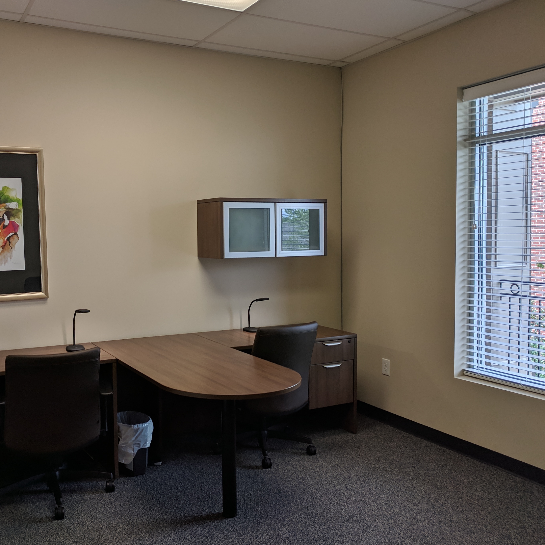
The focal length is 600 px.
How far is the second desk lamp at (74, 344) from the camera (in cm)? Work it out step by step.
Edges: (80, 308), (74, 351)
Real span ≈ 27.3 cm
Span in pixels = sqrt((80 - 74)^2 + (351 - 308)^2) = 43 px
Distance from the camera = focal length * real span / span in pixels = 600 * 27.3 / 43 = 380.9 cm
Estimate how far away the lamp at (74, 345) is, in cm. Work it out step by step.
Edges: (80, 309), (74, 351)
Real span ≈ 27.4 cm
Span in pixels = sqrt((80 - 74)^2 + (351 - 309)^2) = 42 px
Distance from the camera = focal length * real span / span in pixels = 600 * 27.4 / 42 = 391.4 cm
